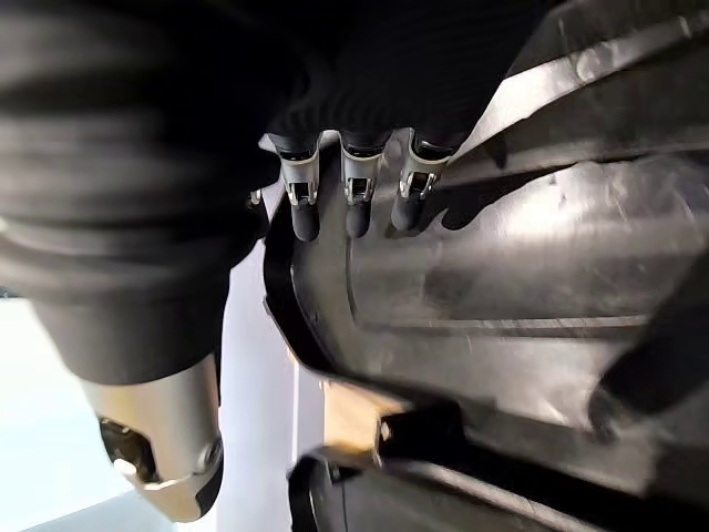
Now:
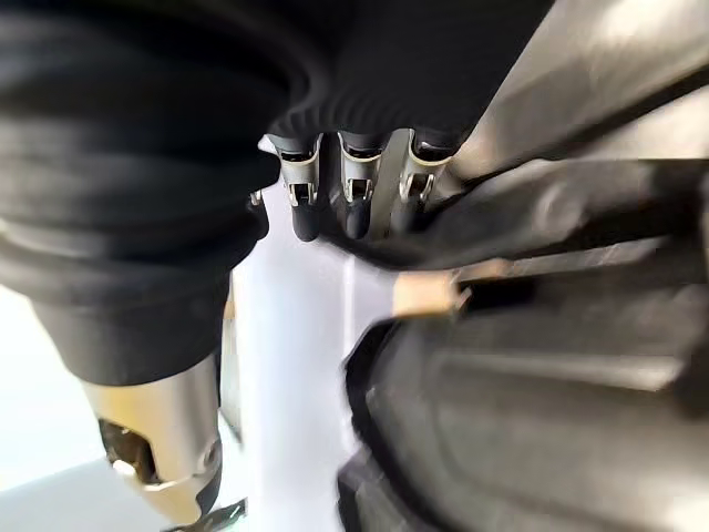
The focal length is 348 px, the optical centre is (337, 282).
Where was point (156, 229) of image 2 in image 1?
on the gripper
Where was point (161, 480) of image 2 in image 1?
on the gripper
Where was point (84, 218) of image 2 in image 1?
on the gripper
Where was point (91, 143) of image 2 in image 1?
on the gripper
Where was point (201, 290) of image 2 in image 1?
on the gripper
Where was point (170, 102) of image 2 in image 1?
on the gripper
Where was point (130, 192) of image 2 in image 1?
on the gripper
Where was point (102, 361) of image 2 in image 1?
on the gripper
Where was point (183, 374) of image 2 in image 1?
on the gripper
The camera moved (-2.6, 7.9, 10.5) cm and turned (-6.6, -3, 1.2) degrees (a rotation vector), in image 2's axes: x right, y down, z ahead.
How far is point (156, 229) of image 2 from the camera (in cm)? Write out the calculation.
Same point in image 1: it moves with the camera, so can't triangulate
Depth ~ 5.0 cm
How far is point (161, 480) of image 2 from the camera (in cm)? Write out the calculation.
Same point in image 1: it moves with the camera, so can't triangulate
Depth ~ 7.8 cm
